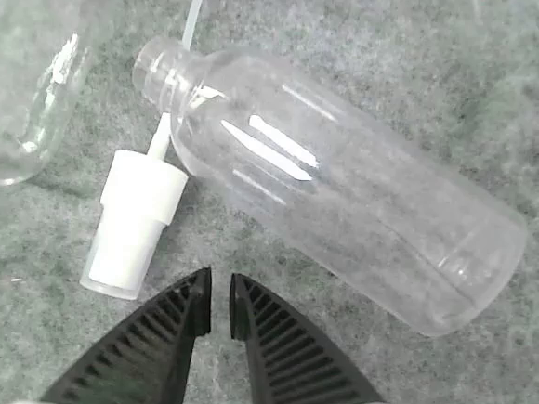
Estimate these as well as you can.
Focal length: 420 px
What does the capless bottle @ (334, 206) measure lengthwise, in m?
0.15 meters.

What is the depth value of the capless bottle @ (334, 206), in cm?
14 centimeters.

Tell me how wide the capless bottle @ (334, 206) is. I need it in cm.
5 centimeters.

